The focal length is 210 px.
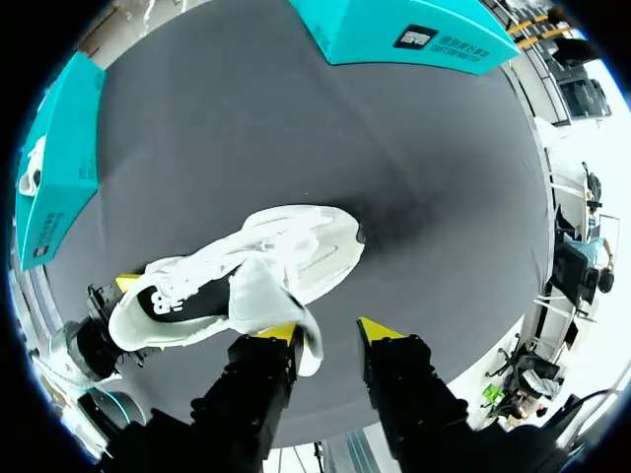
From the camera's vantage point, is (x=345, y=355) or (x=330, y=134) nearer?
(x=330, y=134)

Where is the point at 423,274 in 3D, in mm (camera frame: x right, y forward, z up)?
(134, 278, -47)

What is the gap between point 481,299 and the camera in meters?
0.323

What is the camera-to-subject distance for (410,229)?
26.2 centimetres

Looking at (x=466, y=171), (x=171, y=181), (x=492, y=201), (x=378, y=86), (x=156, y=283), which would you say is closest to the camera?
(x=156, y=283)

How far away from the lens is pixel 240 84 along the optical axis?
0.610 ft

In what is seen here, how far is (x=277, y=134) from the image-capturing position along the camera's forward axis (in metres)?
0.209

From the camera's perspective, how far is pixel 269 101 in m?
0.200

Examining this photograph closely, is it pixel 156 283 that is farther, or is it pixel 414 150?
pixel 414 150

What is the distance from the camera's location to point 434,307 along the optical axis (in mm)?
294

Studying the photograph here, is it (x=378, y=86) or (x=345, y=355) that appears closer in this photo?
(x=378, y=86)

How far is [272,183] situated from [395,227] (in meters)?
0.160

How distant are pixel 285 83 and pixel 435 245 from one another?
302mm

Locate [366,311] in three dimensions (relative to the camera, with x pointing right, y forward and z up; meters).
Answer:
(0.047, 0.268, -0.094)

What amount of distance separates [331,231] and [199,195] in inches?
6.31

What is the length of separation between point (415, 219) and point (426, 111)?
0.168m

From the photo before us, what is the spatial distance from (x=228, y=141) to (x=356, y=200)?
16.9 centimetres

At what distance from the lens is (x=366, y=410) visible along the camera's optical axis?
1.028 feet

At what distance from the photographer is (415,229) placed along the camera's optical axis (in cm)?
26.3

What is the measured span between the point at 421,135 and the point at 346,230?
186mm

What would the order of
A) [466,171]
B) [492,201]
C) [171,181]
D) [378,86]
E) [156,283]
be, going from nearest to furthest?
[156,283] → [171,181] → [378,86] → [466,171] → [492,201]

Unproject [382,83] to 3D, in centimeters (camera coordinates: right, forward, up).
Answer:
(7.1, 22.1, 22.3)

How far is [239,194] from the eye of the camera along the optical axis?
0.212 metres
